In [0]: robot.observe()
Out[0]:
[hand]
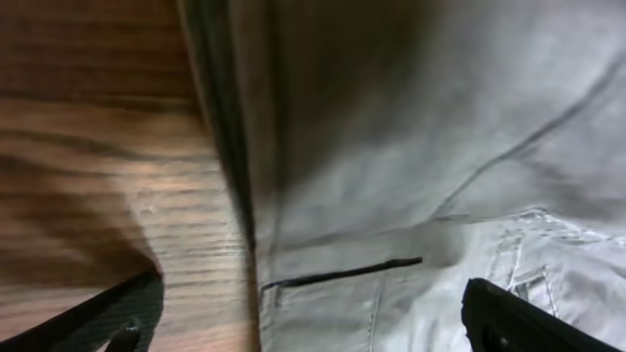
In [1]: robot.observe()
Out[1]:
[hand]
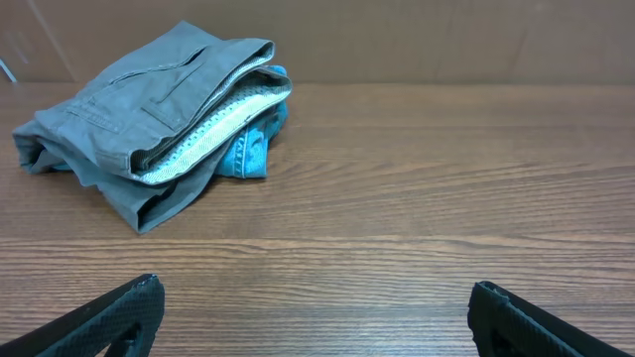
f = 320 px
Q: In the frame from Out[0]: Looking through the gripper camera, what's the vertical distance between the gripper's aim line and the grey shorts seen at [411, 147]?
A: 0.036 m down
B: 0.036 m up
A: B
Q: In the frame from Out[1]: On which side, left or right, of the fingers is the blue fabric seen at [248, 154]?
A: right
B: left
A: B
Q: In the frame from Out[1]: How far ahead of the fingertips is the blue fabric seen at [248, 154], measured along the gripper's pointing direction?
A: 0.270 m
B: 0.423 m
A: A
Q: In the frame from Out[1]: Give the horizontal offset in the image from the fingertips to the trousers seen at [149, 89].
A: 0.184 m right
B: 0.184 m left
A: B
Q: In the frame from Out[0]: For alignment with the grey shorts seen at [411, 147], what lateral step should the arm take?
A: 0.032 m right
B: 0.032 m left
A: A
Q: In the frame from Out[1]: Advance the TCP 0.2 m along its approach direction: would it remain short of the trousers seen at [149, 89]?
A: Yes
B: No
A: A
